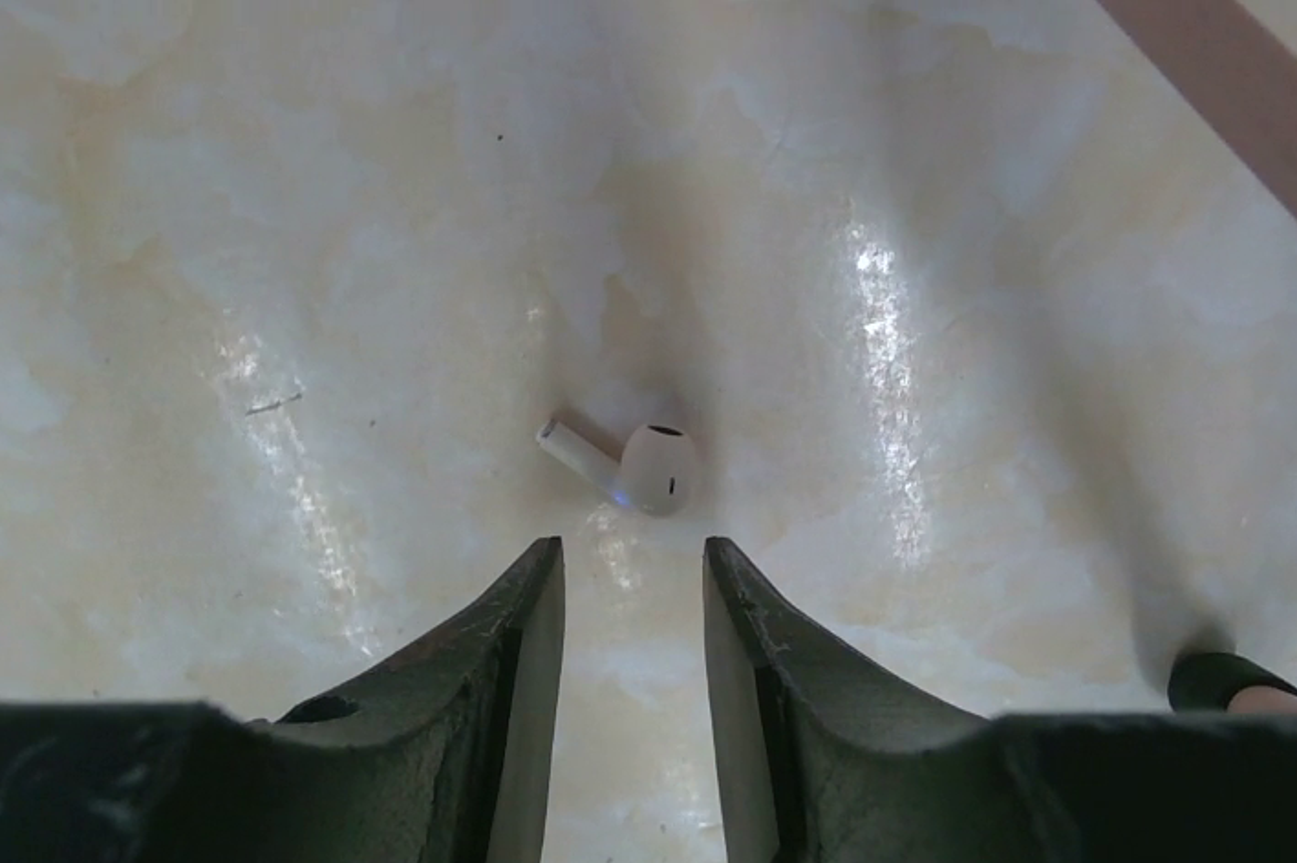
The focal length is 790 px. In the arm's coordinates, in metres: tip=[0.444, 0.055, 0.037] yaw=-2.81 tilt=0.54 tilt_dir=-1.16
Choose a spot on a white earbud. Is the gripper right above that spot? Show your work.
White earbud: pixel (646, 481)
Going straight down, the gripper lands at: (639, 517)
Gap right in the image ≈ 0.002 m
Gap up in the image ≈ 0.010 m
Image right, in the arm's axes = (cos(yaw), sin(yaw)) = (cos(-2.81), sin(-2.81)) = (-0.946, -0.326)
Image up, in the arm's axes = (-sin(yaw), cos(yaw)) = (0.326, -0.946)
Move = gap right × image right + gap up × image up = 0.002 × (-0.946, -0.326) + 0.010 × (0.326, -0.946) = (0.001, -0.010) m
Goal = tip + move = (0.444, 0.055) + (0.001, -0.010) = (0.445, 0.045) m
Distance to move = √(0.001² + (-0.010)²) = 0.010 m
Lined up (within 0.02 m)? 0.010 < 0.02, so yes
